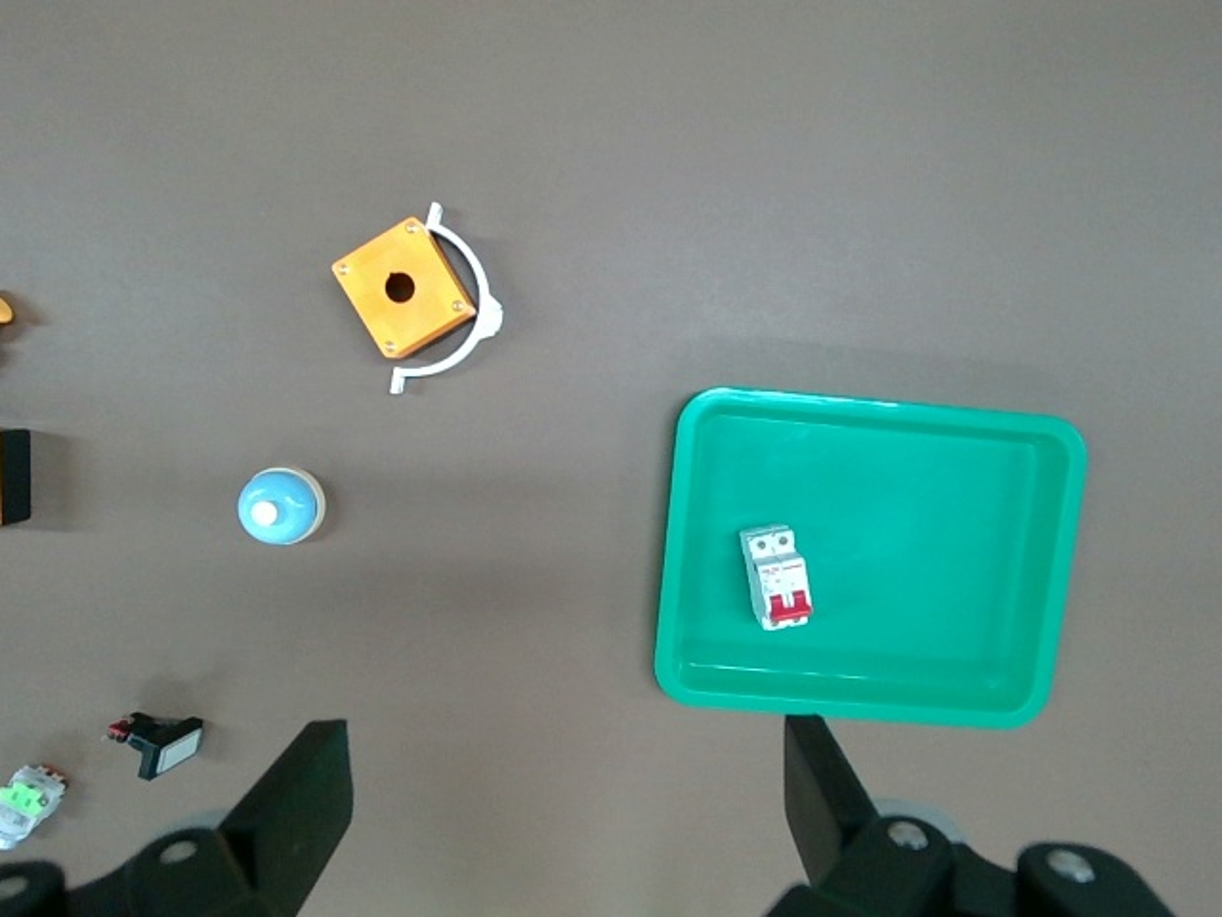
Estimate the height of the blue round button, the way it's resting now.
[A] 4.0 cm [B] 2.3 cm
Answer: [A]
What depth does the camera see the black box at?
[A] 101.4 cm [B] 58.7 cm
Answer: [B]
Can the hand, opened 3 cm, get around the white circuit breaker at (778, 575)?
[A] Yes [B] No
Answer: [B]
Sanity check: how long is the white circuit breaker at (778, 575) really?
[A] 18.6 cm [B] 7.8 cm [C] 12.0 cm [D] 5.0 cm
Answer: [B]
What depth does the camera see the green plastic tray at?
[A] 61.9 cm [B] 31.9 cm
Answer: [A]
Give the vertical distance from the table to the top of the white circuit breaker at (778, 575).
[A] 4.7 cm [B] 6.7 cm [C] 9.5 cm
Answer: [B]
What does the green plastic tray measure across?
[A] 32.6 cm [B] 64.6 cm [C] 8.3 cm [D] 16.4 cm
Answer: [A]
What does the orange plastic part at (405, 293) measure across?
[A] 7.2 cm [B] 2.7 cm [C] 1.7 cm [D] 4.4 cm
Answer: [A]
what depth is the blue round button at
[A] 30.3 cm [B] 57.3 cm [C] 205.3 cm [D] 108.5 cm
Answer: [B]
